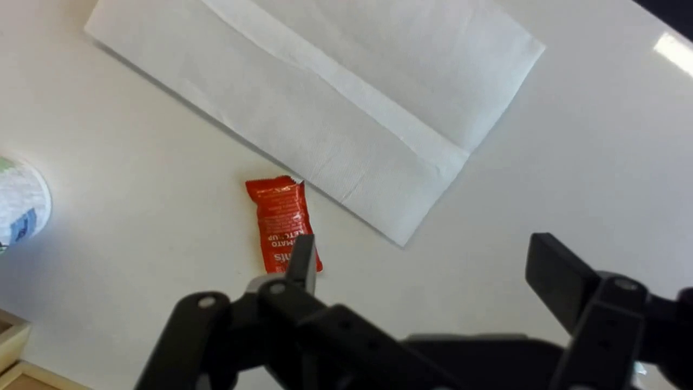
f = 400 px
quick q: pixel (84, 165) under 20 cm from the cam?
no
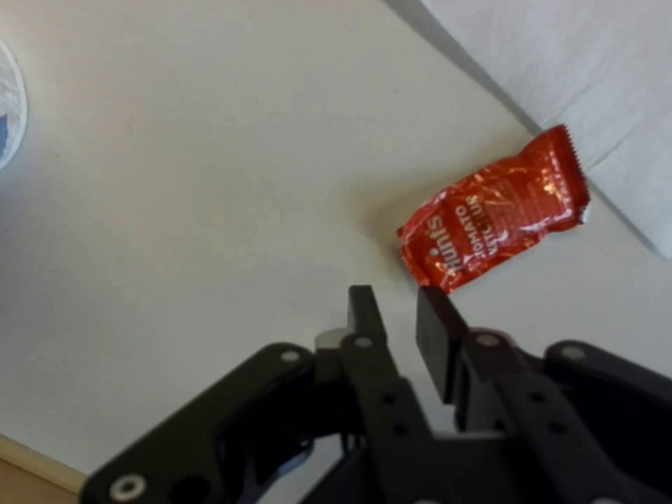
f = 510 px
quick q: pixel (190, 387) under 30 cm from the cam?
yes
